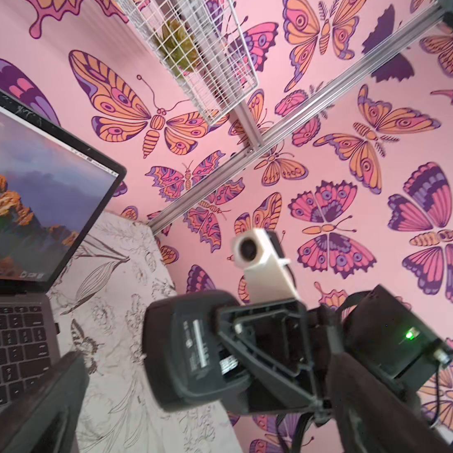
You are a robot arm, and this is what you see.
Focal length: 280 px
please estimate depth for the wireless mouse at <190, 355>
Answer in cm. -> That's 14.5 cm.
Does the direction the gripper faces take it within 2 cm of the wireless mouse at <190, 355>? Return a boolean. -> False
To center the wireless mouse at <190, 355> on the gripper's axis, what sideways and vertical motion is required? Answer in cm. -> Go 1.0 cm left and 4.0 cm down.
